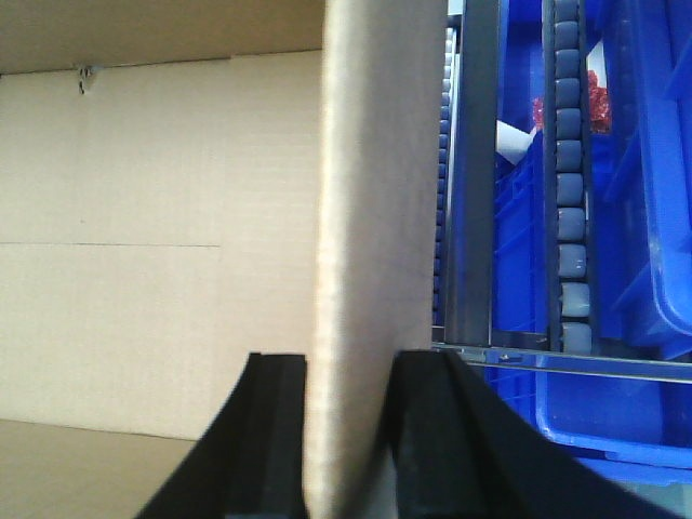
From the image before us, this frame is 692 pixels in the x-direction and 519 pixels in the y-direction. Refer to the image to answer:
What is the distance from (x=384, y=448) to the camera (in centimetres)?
10.4

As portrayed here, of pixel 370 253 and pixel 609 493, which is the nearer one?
pixel 609 493

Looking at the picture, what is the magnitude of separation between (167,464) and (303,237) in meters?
0.153

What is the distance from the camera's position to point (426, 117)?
14.3cm

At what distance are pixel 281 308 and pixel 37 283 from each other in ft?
0.606

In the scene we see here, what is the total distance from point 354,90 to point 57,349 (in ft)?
1.182

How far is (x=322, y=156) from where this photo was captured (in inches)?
3.44

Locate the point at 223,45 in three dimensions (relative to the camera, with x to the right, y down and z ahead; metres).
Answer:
(-0.078, -0.124, 0.342)

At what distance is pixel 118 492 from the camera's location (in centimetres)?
27.3

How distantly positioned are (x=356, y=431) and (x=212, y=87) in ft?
1.044

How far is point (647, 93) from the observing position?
1.065 feet

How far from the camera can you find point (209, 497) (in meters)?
0.072

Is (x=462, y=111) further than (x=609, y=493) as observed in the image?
Yes

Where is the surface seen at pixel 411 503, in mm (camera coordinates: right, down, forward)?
(9, 35, 71)

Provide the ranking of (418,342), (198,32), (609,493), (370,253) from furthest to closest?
(198,32)
(418,342)
(370,253)
(609,493)

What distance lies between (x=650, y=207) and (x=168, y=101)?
12.10 inches

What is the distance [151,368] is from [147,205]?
4.27 inches

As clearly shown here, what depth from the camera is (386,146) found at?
102 mm

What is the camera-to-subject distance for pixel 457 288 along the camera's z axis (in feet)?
1.396

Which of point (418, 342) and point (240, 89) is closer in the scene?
point (418, 342)

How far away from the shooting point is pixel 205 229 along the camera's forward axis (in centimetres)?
35.2

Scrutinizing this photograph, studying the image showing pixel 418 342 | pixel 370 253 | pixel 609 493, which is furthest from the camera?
pixel 418 342

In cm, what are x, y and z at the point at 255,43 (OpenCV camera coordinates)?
(-5.7, -12.4, 33.7)
